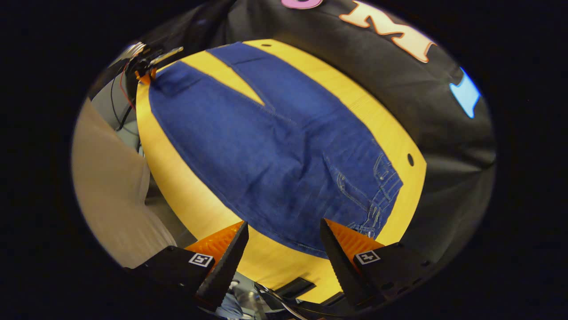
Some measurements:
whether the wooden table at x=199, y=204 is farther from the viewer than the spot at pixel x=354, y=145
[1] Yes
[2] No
2
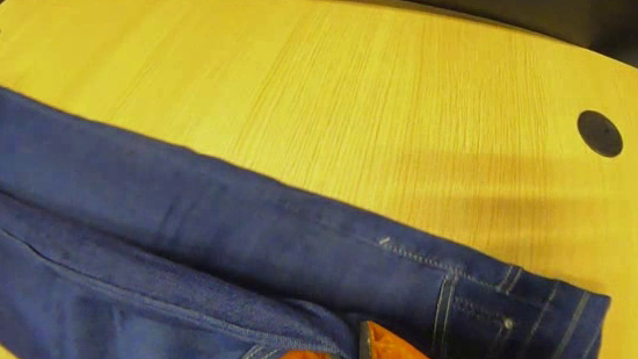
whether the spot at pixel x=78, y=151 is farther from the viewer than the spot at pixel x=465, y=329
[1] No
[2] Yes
2
